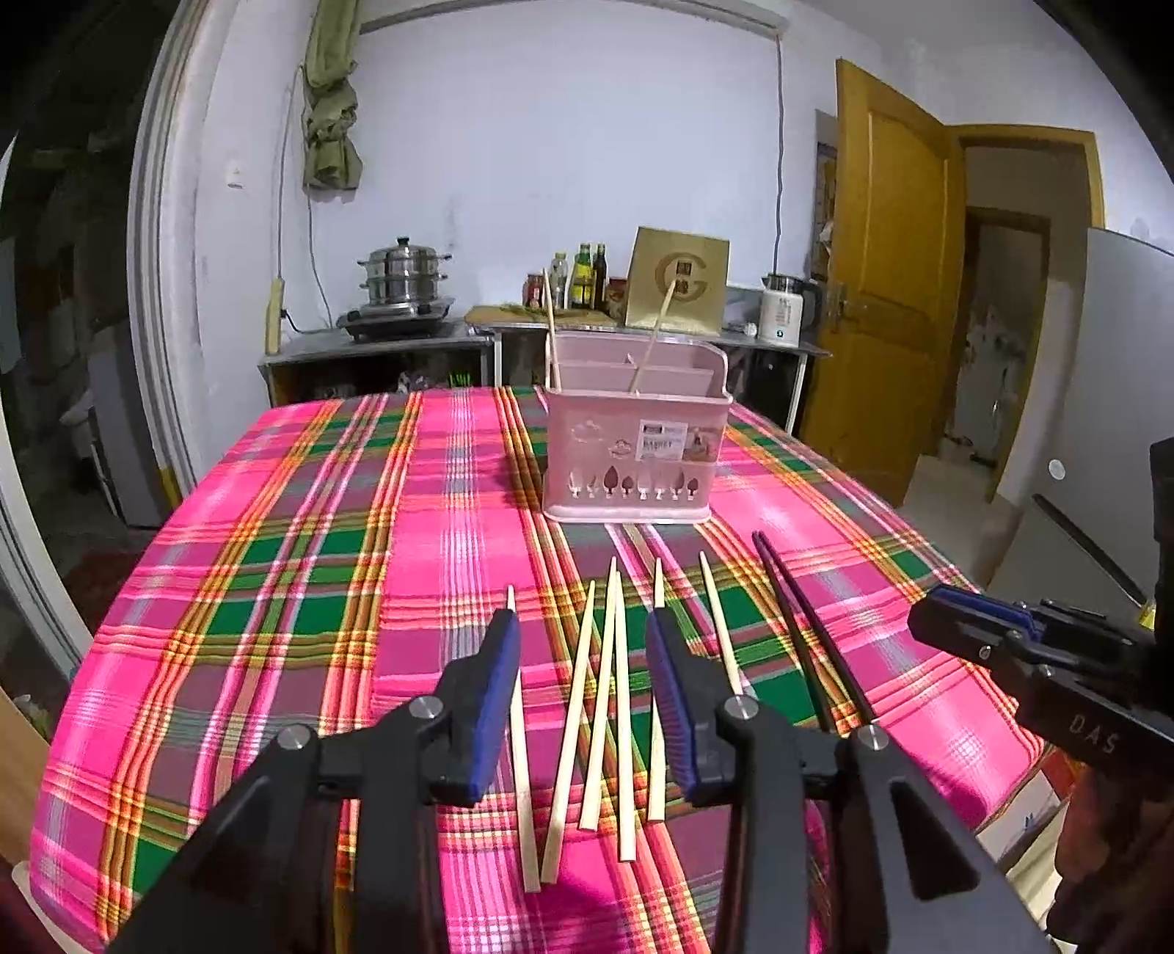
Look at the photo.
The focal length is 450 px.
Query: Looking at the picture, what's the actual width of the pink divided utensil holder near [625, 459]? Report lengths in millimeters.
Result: Best guess: 137 millimeters.
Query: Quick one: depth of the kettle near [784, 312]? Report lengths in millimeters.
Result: Roughly 1241 millimeters.
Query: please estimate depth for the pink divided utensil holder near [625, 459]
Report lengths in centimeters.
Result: About 35.1 centimeters.
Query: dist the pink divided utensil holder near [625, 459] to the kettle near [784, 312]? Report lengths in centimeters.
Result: Best guess: 122.4 centimeters.
